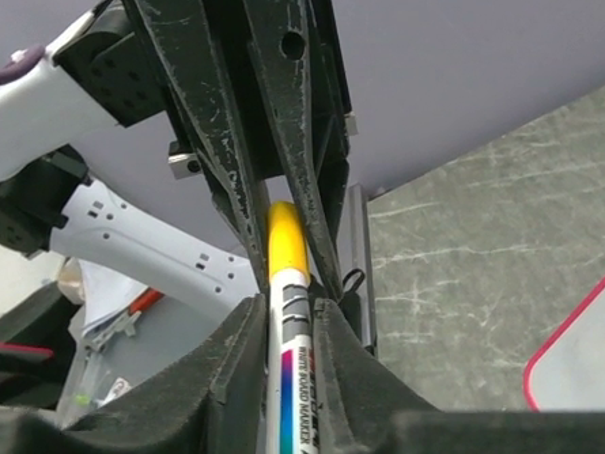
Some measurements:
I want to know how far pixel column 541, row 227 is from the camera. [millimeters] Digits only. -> 612
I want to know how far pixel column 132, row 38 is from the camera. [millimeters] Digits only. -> 302
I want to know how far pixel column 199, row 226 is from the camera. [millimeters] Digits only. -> 897
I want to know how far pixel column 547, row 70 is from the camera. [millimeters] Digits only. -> 713
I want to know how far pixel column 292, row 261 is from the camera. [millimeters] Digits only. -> 169
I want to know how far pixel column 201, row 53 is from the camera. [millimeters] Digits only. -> 191
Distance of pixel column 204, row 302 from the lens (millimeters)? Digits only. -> 547
